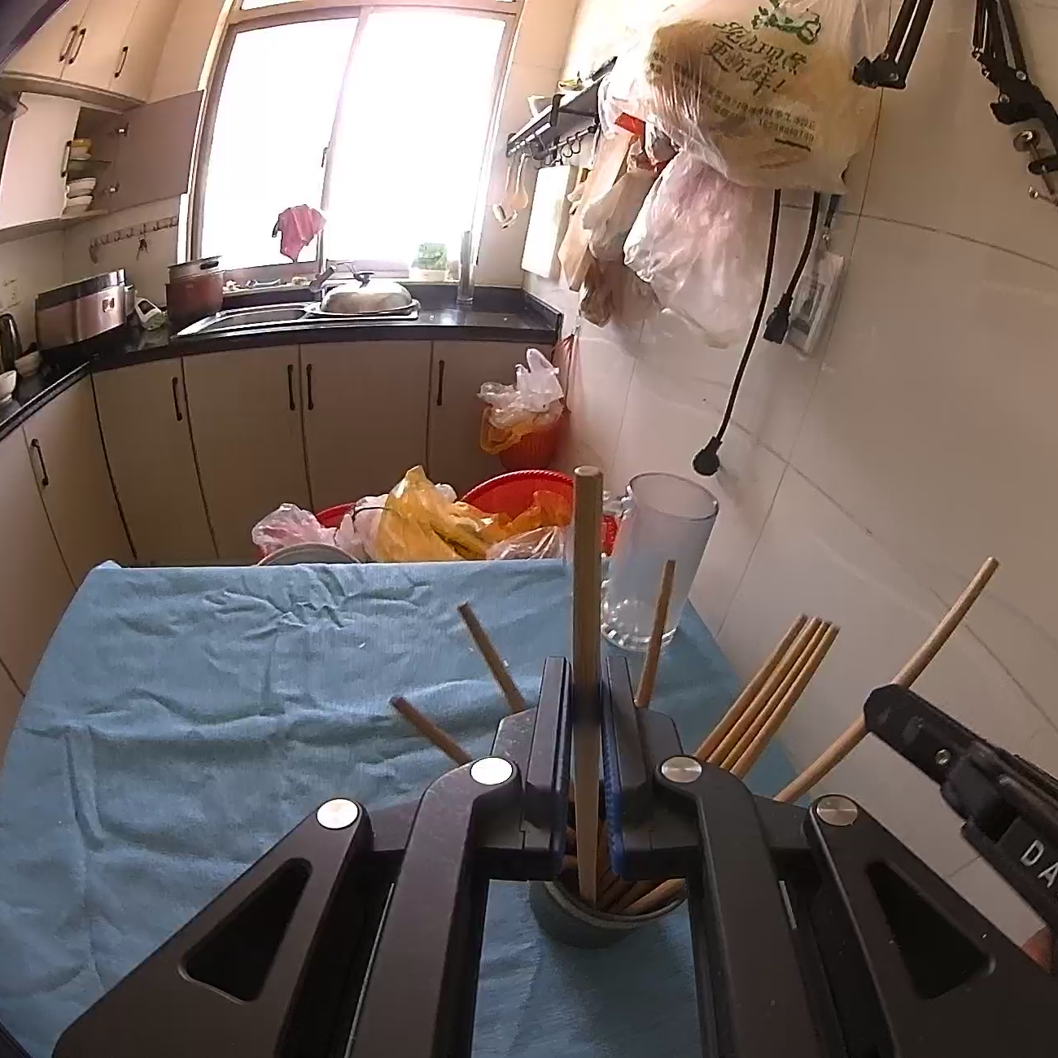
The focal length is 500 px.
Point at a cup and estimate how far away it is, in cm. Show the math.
Location: (664, 512)
Edge pixels: (614, 643), (675, 475)
Size in pixels = √((675 - 614)² + (643 - 475)²) = 179 px
Actual size ≈ 16.9 cm
Depth = focal length · actual size / size in pixels = 500 · 16.9 / 179 = 47.2 cm
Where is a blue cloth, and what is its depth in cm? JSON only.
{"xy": [194, 710], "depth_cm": 29.4}
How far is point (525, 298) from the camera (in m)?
1.609
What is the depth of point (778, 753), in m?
0.385
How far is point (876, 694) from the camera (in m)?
0.150
